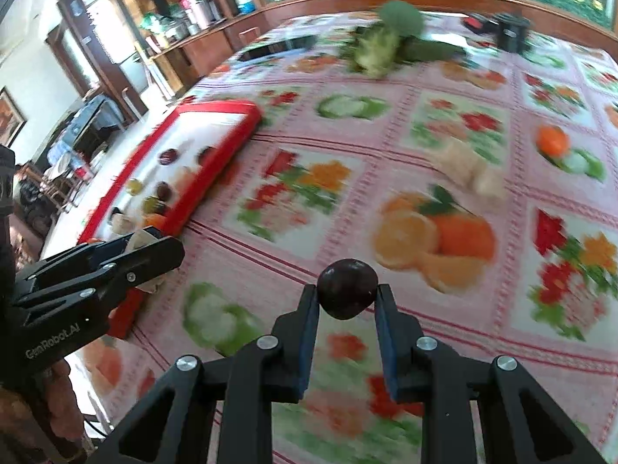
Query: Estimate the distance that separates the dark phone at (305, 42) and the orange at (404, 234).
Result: 16.9 inches.
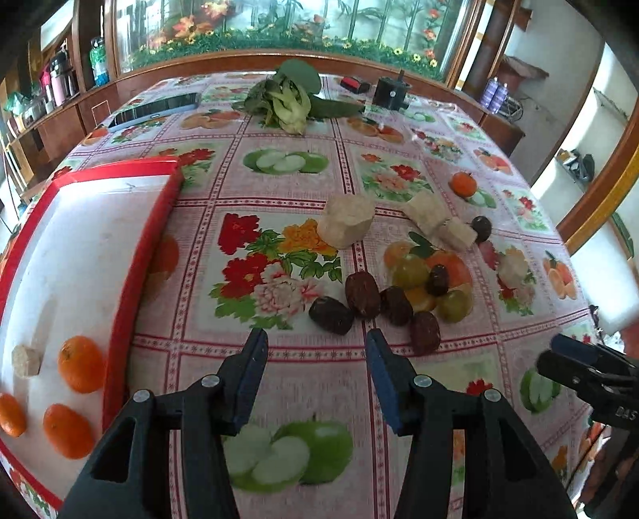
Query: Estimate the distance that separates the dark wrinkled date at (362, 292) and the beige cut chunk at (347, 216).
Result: 2.1 inches.
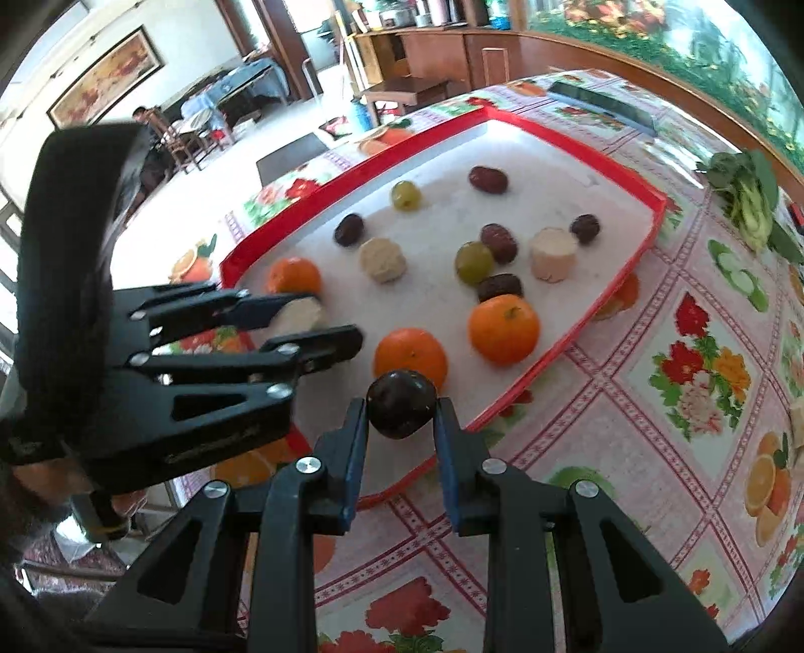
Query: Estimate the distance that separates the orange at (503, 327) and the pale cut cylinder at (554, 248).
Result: 2.6 inches.
